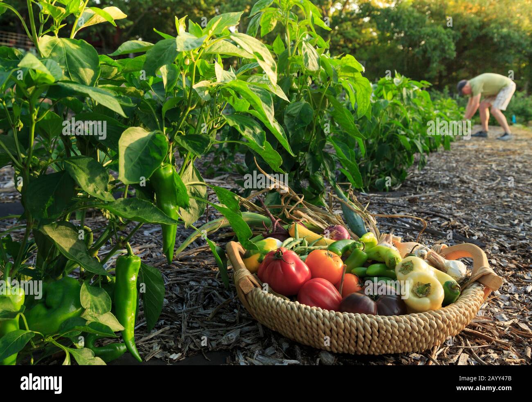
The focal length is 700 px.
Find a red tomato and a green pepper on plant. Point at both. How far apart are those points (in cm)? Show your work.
Red tomato: pixel (283, 271), depth ≈ 120.5 cm
Green pepper on plant: pixel (56, 306), depth ≈ 100.1 cm
Gap in the image plane ≈ 33.1 cm
Depth gap = 120.5 - 100.1 = 20.4 cm
Distance = √(gap in the image plane² + depth gap²) = √(33.1² + 20.4²) = 38.9 cm
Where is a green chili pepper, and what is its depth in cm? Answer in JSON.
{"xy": [127, 297], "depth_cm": 105.1}
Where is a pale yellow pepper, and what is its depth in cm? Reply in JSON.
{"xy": [423, 292], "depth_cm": 114.2}
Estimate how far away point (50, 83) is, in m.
0.866
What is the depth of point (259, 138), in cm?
103.0
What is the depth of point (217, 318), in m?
1.262
